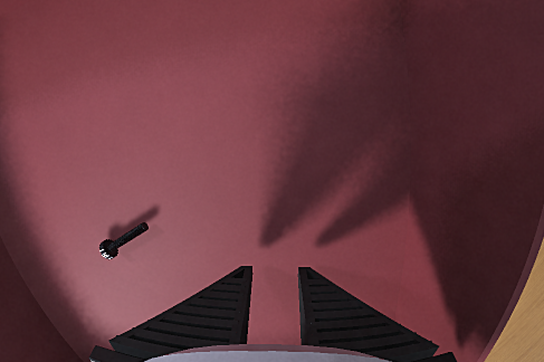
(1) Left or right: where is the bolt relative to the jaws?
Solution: left
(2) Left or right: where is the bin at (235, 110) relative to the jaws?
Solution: left
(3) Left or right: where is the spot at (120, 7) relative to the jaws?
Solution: left
